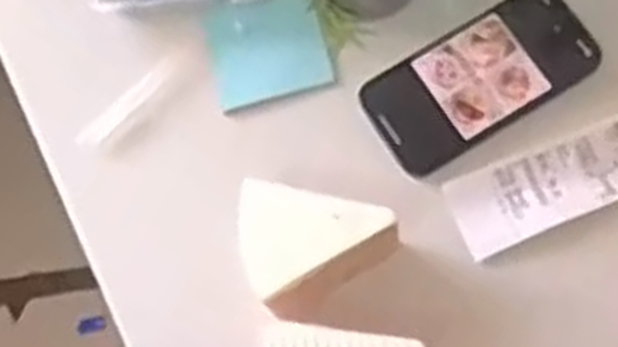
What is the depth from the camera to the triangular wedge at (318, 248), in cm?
63.9
